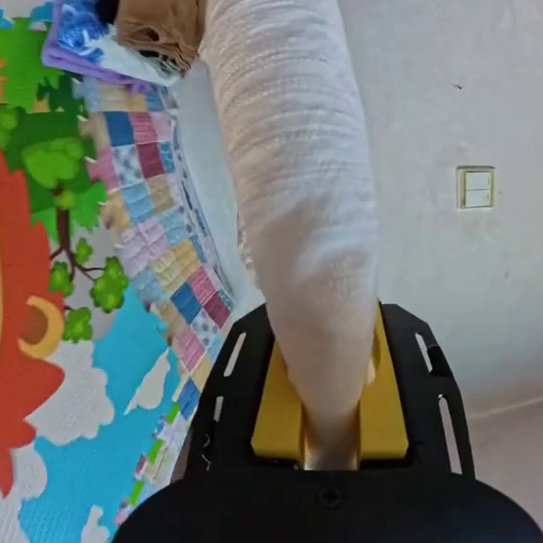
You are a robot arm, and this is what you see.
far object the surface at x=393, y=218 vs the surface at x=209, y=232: surface at x=209, y=232
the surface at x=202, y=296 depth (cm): 71.5
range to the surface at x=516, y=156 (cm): 45.4
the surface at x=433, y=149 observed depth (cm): 53.3
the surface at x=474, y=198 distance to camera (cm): 54.9
